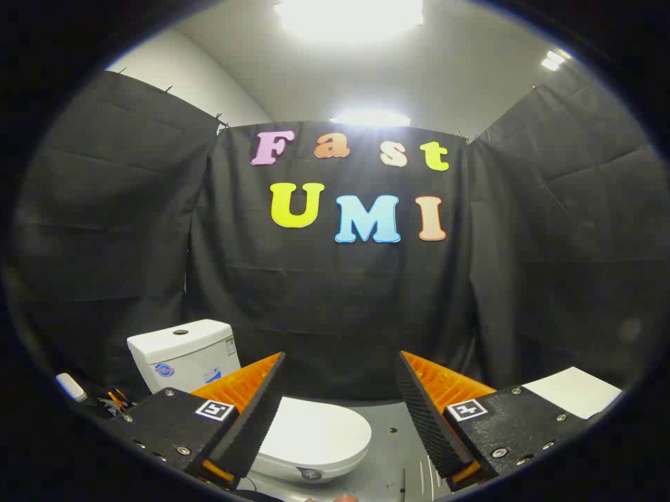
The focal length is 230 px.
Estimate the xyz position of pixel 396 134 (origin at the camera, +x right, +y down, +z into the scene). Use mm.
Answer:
(409, -938, 1366)

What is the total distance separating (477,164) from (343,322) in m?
1.34

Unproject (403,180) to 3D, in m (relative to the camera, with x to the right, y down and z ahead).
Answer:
(0.404, -0.491, 1.282)

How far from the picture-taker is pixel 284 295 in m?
1.18

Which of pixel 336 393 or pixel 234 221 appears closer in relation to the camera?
pixel 336 393

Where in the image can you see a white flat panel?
[576,390]

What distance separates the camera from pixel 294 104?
8.113 feet

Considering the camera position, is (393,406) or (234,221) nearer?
(393,406)

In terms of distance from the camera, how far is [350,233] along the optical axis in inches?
48.61

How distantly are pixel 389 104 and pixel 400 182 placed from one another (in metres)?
1.93

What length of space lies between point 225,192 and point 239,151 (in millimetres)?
377

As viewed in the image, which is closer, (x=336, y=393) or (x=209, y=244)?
(x=336, y=393)

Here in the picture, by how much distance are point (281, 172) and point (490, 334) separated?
1568mm

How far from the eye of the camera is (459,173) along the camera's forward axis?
122.8 centimetres

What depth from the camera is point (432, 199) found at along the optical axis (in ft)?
4.04

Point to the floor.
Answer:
[395, 453]

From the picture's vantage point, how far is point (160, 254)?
1.02 m

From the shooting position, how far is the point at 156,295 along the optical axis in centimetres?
95.1

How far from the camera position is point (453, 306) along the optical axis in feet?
3.51
